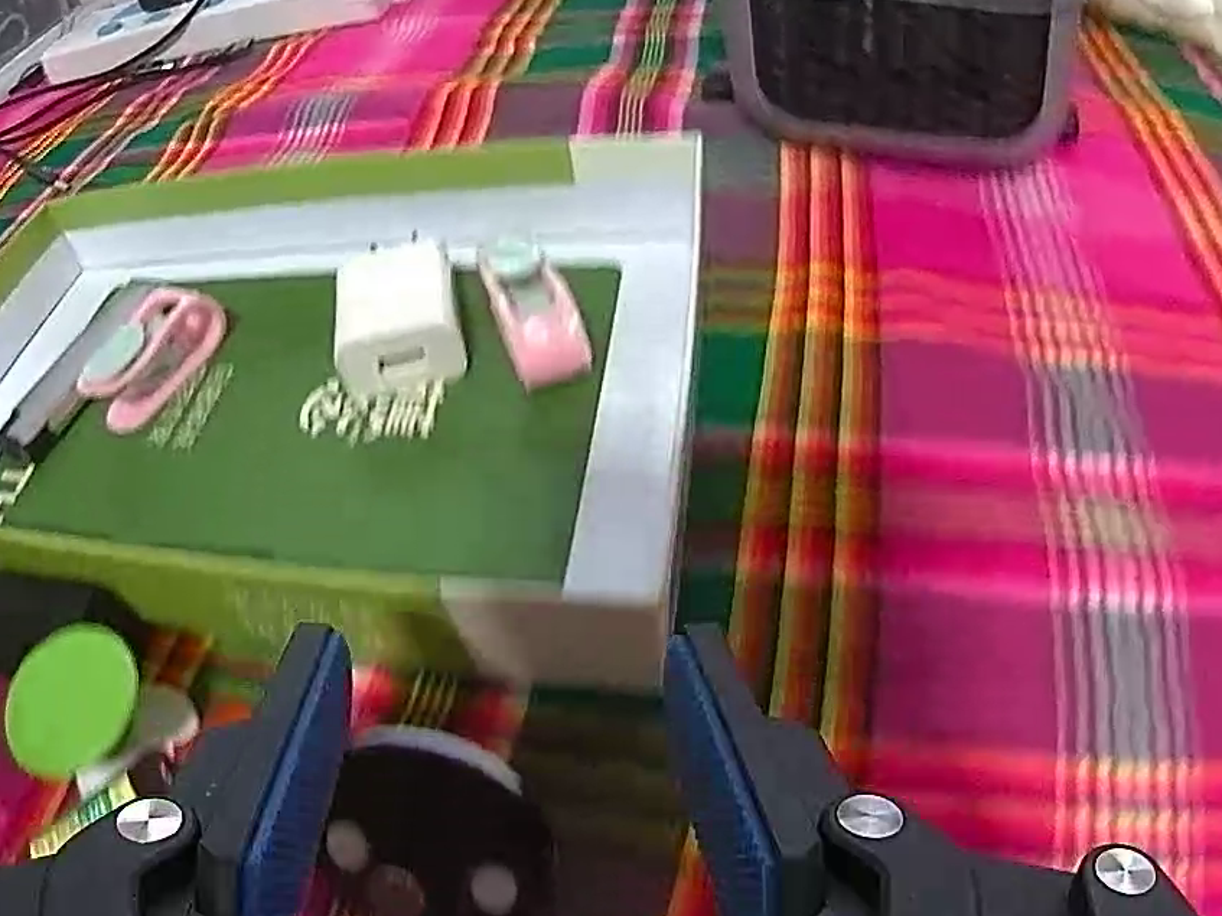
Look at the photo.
If both were equally far from the lens, would the green box near column 596, row 202 block less of the view behind it than the white charger block near column 397, row 294?

no

Is the arm more likely to bump nearby things while moving the white charger block near column 397, row 294 than while moving the green box near column 596, row 202?

no

